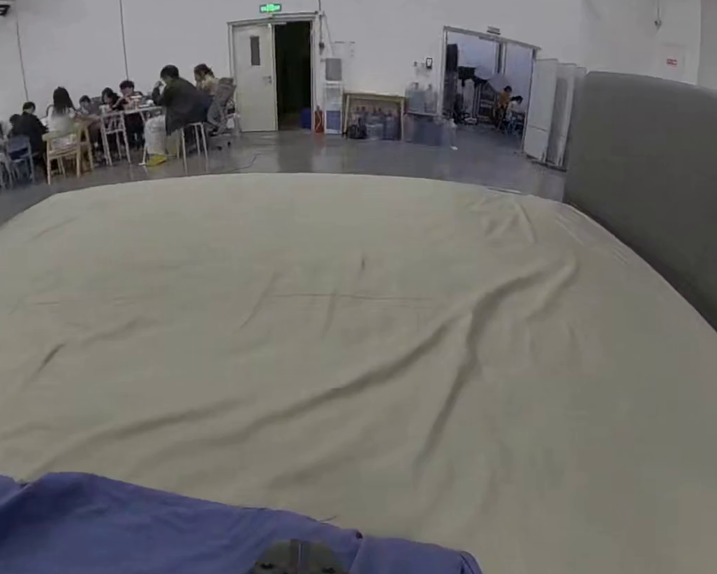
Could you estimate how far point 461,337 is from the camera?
50.3 centimetres

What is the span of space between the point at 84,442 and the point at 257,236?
52.9 centimetres

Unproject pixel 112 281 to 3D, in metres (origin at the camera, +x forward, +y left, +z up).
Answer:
(0.594, 0.415, 0.028)

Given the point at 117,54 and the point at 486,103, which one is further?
the point at 486,103

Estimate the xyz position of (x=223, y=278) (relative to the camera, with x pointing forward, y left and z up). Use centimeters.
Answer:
(60.6, 21.0, 1.9)

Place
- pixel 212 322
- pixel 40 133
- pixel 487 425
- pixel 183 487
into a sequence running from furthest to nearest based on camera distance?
pixel 40 133, pixel 212 322, pixel 487 425, pixel 183 487

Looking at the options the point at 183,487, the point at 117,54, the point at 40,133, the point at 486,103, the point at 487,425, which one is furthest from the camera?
the point at 486,103

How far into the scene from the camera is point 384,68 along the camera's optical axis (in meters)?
6.415

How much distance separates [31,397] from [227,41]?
24.717 ft

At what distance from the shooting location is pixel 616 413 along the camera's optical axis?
402 millimetres

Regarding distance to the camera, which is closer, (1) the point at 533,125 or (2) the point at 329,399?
(2) the point at 329,399

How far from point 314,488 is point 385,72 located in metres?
7.326

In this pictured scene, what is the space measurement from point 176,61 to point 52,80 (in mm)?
2703

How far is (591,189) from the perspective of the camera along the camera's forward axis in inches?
46.47

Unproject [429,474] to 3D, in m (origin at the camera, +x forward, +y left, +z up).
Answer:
(0.315, -0.066, -0.158)

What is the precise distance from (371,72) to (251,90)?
6.915ft

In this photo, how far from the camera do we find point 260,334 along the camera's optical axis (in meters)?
0.475

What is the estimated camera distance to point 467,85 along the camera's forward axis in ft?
23.218

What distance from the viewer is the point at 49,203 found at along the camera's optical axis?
1.160 m

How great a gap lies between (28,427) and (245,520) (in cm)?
27.9

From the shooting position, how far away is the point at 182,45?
5.954 meters

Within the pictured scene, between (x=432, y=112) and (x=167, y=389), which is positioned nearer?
(x=167, y=389)

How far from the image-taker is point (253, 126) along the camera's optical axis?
6.939m
